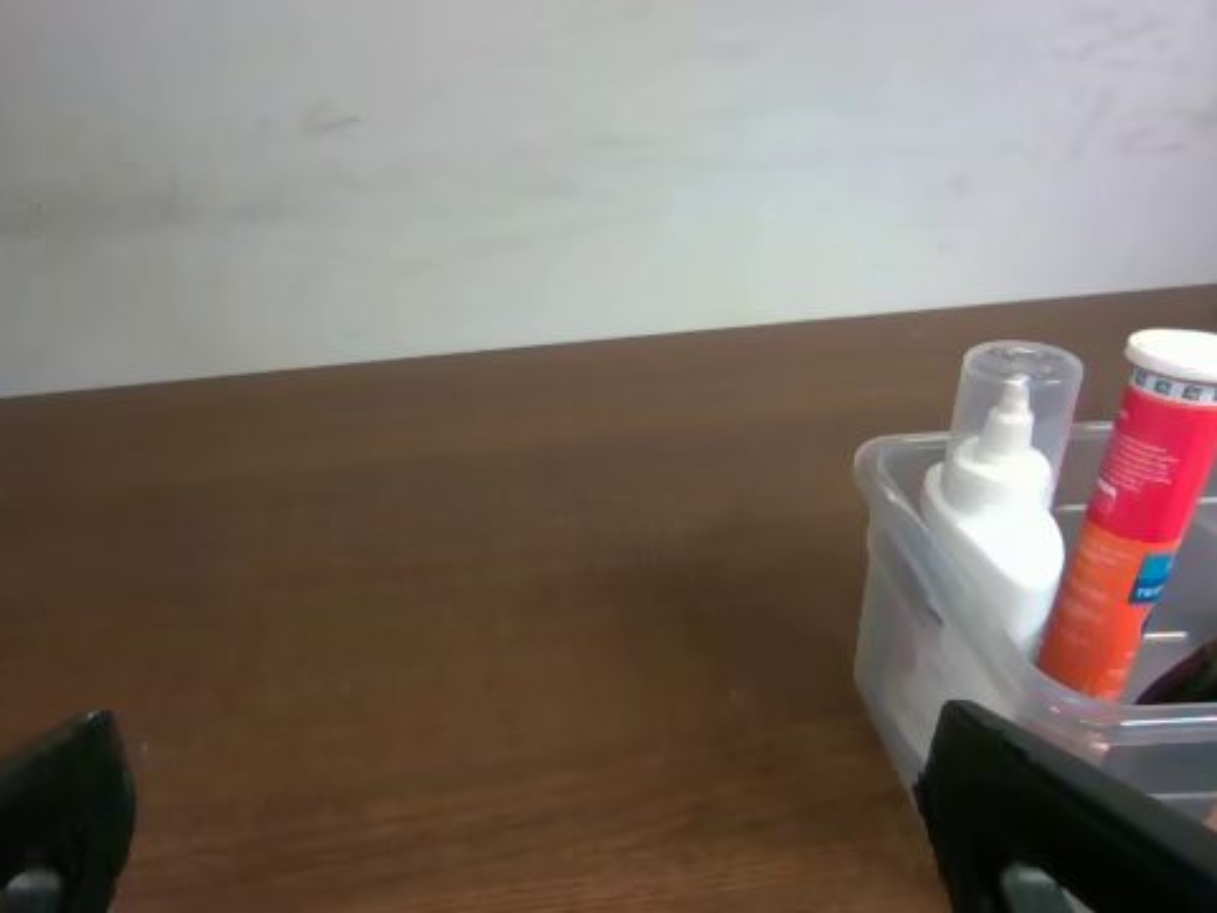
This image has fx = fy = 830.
Not the length, the width: how wide is the white bottle near (985, 490)? Use centimetres.
Something like 3.2 cm.
Please tell me the depth of the white bottle near (985, 490) as seen from the camera. Use centimetres.
The camera is 24.5 cm from the white bottle near (985, 490).
Okay, and how long is the white bottle near (985, 490)? Use centimetres.
6.7 cm end to end.
